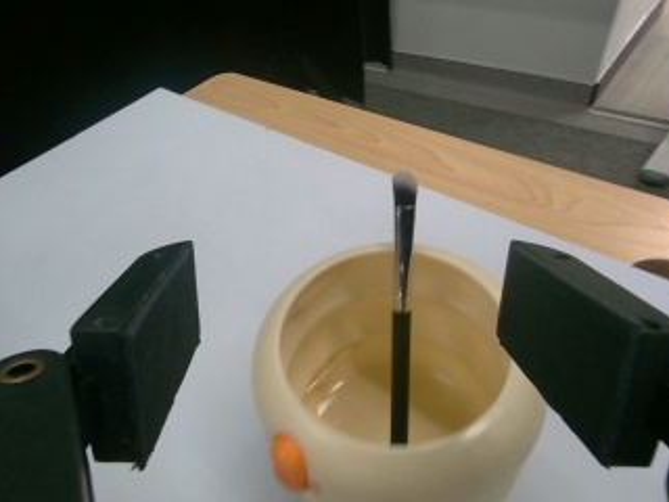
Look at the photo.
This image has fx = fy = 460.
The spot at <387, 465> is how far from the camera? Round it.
13 cm
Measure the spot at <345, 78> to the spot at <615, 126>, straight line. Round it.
85 cm
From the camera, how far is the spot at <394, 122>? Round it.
46 cm
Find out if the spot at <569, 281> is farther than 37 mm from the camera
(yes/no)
Yes
